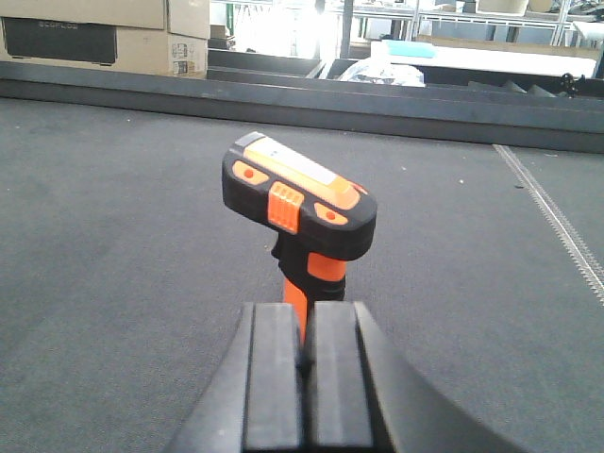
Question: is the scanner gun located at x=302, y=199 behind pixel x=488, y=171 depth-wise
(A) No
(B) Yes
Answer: (A)

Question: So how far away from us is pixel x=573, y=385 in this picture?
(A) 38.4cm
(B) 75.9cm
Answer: (A)

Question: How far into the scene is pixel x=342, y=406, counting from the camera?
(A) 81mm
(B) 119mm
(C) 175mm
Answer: (A)

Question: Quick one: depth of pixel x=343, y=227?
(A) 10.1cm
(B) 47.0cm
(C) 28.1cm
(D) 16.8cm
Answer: (C)

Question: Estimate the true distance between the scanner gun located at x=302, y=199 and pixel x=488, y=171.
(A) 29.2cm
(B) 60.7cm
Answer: (B)

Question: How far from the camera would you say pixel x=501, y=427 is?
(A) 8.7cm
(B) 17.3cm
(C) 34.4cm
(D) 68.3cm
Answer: (C)

